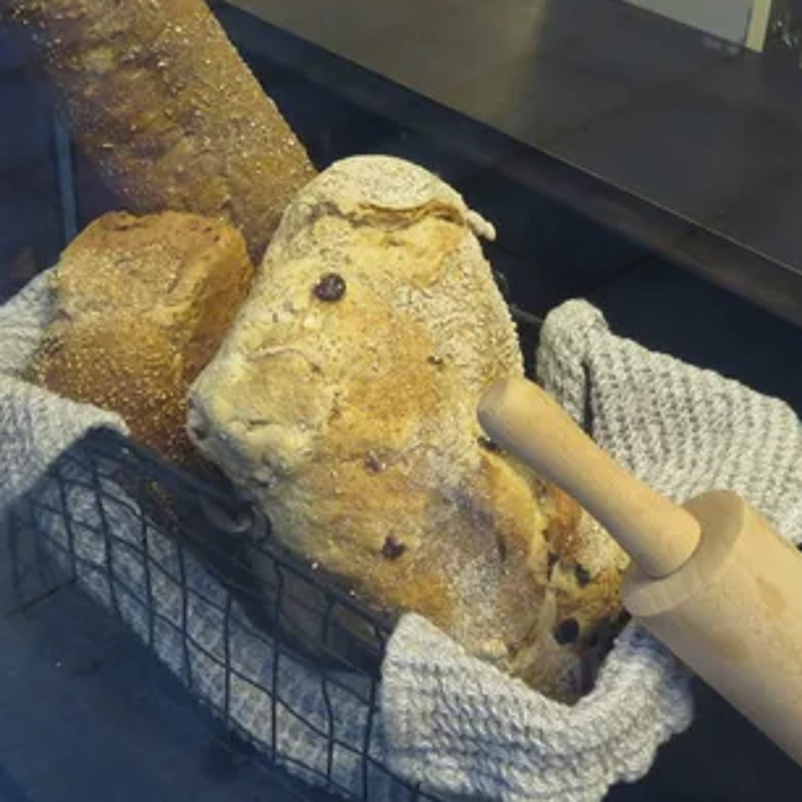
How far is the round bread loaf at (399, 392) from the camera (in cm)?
57.7
